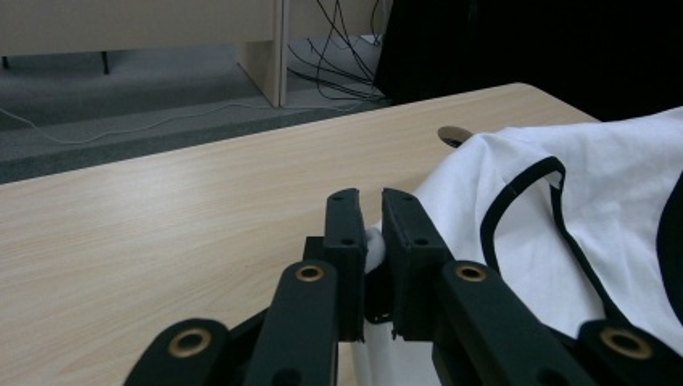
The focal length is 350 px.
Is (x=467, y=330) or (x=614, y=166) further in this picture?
(x=614, y=166)

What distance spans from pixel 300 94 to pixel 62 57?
1.23 meters

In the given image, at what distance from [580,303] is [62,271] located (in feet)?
1.07

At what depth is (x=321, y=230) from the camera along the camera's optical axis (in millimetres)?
272

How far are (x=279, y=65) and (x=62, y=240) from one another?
1.44 m

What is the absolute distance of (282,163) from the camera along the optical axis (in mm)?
326

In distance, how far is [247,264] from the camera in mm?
240

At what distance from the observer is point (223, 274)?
0.760 ft

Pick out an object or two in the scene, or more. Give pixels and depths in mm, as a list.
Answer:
- garment (580, 201): 236 mm

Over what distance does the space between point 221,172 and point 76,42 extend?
1.22 m

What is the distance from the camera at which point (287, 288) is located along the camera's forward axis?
6.7 cm

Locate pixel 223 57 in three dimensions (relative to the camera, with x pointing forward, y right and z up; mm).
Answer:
(2018, -686, 791)

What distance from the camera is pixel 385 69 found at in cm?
157.7

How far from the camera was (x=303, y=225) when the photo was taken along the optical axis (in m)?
0.27

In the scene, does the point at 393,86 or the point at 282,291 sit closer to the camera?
the point at 282,291

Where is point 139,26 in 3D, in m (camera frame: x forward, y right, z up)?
(1.191, -0.694, 0.574)

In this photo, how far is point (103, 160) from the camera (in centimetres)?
126.1

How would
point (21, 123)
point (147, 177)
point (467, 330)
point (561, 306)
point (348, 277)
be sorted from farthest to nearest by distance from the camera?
point (21, 123) > point (147, 177) > point (561, 306) > point (348, 277) > point (467, 330)
